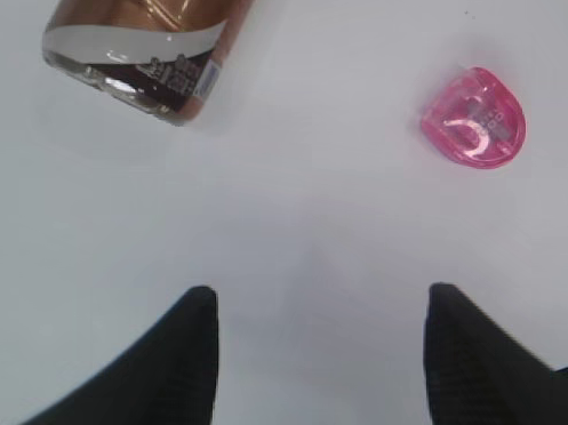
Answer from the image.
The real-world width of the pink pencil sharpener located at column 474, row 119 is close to 4 centimetres.
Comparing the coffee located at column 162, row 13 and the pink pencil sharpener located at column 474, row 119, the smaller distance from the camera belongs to the coffee.
